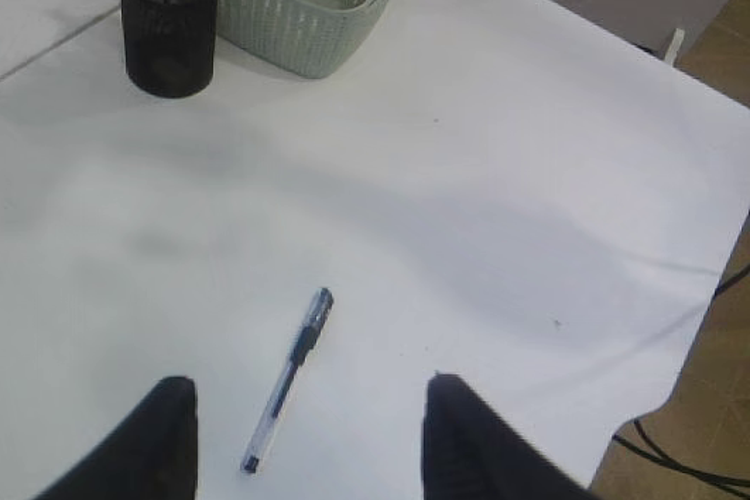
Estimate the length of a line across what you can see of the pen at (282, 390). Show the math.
True size ≈ 15.0 cm
Opposite edges: (246, 472), (328, 290)
Size in pixels = √((328 − 246)² + (472 − 290)²) = 200 px
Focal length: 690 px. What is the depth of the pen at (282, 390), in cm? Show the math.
Depth = focal length × true size / size in pixels = 690 × 15.0 / 200 = 51.8 cm
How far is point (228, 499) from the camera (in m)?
0.444
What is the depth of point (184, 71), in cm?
60.7
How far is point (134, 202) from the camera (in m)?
0.558
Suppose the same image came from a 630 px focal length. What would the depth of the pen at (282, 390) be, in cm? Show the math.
Depth = focal length × true size / size in pixels = 630 × 15.0 / 200 = 47.2 cm
